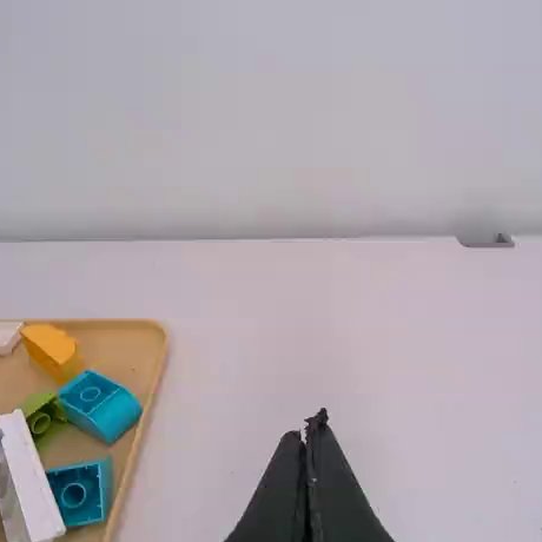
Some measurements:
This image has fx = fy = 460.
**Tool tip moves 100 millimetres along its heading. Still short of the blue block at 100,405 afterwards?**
yes

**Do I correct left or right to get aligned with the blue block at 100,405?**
left

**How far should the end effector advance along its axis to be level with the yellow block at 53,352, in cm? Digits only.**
21.2

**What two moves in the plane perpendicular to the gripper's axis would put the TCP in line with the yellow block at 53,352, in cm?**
left by 18.7, down by 12.2

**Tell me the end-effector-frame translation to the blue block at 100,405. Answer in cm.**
left by 13.8, down by 13.7, forward by 17.2

